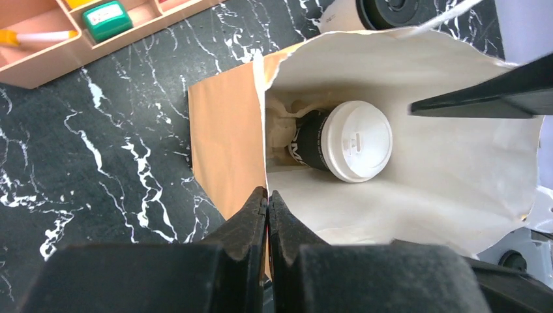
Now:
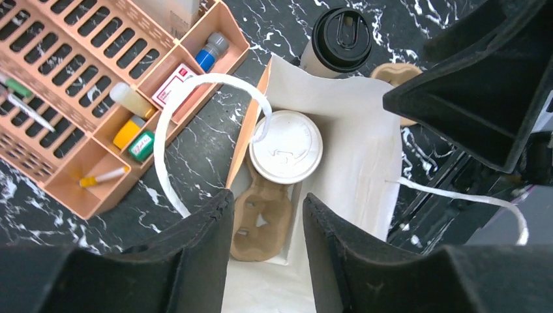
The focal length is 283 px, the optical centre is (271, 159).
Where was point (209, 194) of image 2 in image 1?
[169, 120]
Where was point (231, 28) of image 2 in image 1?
out of view
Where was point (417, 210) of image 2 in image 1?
hidden
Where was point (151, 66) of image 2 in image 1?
out of view
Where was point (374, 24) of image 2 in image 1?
hidden
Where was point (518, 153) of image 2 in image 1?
moved
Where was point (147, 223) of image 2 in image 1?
[76, 127]
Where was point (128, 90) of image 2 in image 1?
out of view
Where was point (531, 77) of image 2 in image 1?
moved
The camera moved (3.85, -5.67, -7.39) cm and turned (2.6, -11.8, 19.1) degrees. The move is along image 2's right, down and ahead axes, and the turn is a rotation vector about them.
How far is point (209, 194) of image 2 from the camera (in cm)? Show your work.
Match in image 1: (169, 120)
Lens distortion: small
With the camera's turn undone = (169, 120) rotated by (-2.6, 11.8, -19.1) degrees = (226, 159)
Shift in y = 159 − 194 = -35 px
Pixels from centre = 159 − 159 = 0 px
Depth = (focal length × move down − pixels from centre × move ahead) ÷ shift = (283 × (-5.67) − 0 × (-7.39)) ÷ (-35) = (-1604.61 − 0) ÷ (-35) = -1604.61 ÷ (-35) = 45.8 cm
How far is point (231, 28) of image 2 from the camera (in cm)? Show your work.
Match in image 1: out of view, so can't triangulate
Depth ≈ 41.8 cm
